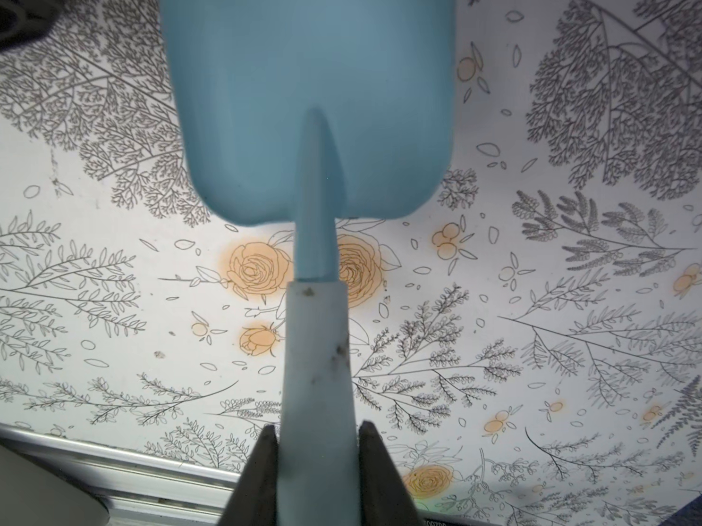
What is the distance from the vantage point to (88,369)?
152mm

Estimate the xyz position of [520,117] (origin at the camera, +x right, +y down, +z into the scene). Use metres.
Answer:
(0.069, -0.056, 0.141)

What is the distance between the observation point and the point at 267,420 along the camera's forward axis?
0.625ft

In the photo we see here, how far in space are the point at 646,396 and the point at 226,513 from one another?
0.955 ft

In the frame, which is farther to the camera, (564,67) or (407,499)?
(564,67)

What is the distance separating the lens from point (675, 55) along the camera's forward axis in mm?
142

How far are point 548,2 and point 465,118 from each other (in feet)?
0.143

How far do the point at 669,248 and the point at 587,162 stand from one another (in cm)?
7.7

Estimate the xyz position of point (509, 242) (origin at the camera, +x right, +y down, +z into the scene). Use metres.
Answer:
(0.076, -0.010, 0.167)

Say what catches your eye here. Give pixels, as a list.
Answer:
- paler blue handle (316,359)
- hand trowel (314,99)

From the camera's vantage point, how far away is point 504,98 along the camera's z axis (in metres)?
0.136

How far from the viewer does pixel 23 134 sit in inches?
4.15

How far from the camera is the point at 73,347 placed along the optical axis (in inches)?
5.73

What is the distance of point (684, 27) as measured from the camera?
138mm

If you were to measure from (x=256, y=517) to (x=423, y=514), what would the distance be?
262mm

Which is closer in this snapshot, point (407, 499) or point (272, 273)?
point (407, 499)

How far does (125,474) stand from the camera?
19.0 centimetres
